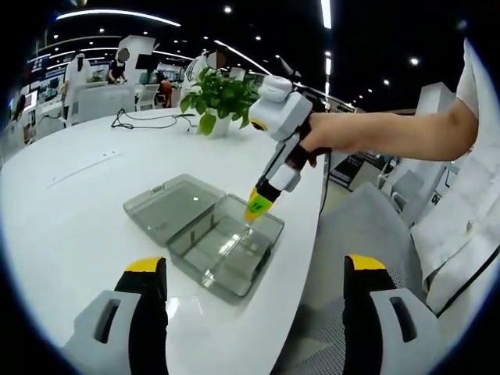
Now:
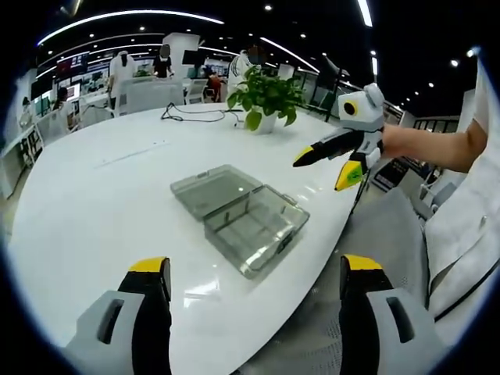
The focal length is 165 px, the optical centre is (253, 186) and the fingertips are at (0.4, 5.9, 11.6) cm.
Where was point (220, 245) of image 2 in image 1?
[191, 271]
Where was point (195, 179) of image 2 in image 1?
[151, 194]
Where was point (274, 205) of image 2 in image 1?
[243, 216]
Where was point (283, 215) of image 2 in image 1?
[255, 226]
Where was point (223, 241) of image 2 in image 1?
[193, 266]
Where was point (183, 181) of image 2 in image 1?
[137, 198]
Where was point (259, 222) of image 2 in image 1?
[230, 237]
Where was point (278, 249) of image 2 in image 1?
[258, 266]
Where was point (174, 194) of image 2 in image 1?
[129, 214]
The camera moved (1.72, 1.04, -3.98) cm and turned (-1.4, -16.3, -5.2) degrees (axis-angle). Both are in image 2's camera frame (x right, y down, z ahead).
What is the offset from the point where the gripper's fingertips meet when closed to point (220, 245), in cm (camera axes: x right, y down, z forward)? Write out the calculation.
In image 1: (191, 271)
Lens distortion: too large to triangulate
Depth ≈ 23.1 cm
Right of the camera ≈ -4.9 cm
Down from the camera ≈ 8.8 cm
From the fingertips = (right, down, depth) − fingertips = (-4.9, 8.8, 23.1) − (0.4, 5.9, 11.6) = (-5.3, 2.9, 11.5) cm
Between the fingers? no
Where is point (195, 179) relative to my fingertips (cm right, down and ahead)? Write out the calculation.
In image 1: (151, 194)
Lens distortion: too large to triangulate
Depth ≈ 33.9 cm
Right of the camera ≈ -12.4 cm
Down from the camera ≈ -1.6 cm
From the fingertips = (right, down, depth) − fingertips = (-12.4, -1.6, 33.9) − (0.4, 5.9, 11.6) = (-12.8, -7.5, 22.3) cm
Between the fingers? no
